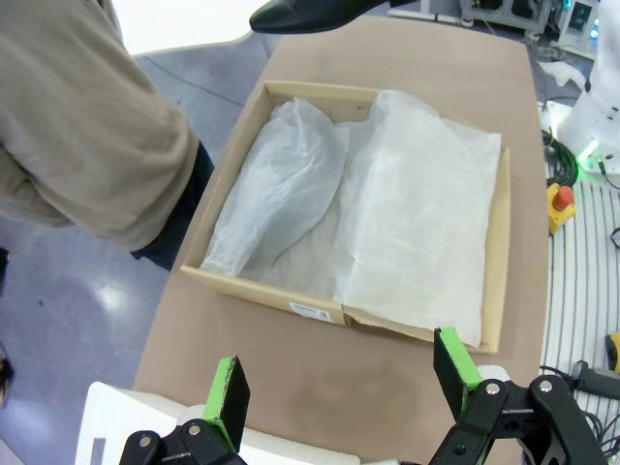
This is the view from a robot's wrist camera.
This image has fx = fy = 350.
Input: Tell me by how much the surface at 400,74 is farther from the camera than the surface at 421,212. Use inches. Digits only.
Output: 8.3
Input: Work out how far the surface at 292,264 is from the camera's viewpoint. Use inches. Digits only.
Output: 21.1
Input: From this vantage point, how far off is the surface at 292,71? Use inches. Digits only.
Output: 27.9
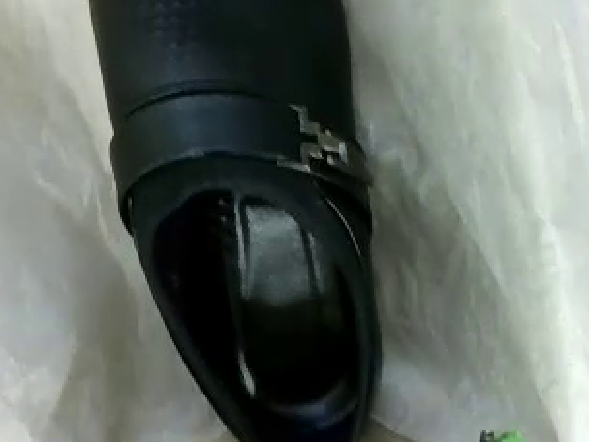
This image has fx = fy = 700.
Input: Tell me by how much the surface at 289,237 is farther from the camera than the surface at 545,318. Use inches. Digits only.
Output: 1.8
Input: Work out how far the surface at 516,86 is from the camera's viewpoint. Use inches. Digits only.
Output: 6.7
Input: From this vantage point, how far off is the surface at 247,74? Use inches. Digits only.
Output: 8.8
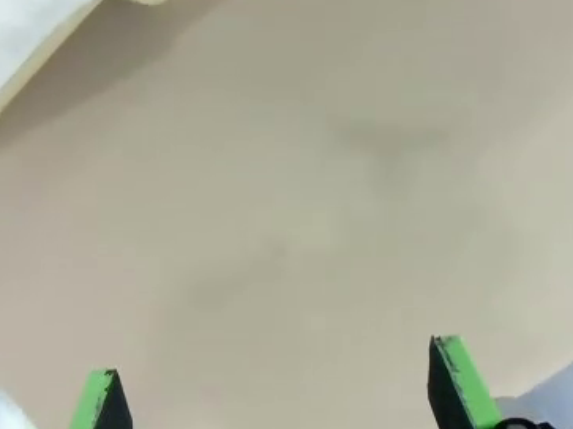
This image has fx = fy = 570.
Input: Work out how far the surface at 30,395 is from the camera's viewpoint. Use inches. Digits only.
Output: 17.4
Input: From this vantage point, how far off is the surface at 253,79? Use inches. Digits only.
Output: 14.7
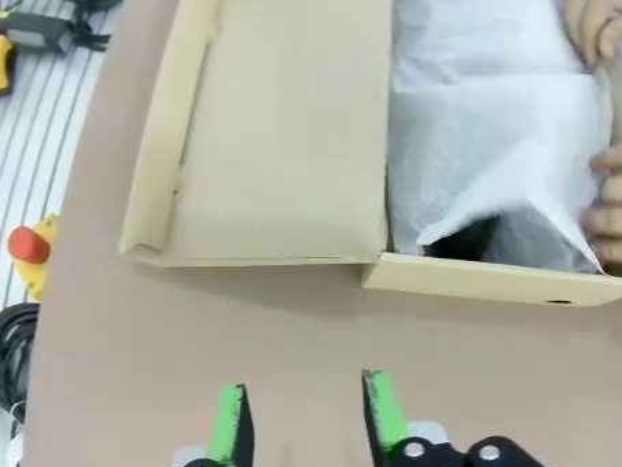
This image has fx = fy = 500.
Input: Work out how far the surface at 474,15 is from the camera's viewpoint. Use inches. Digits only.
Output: 14.3
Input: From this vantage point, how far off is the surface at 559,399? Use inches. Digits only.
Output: 15.7
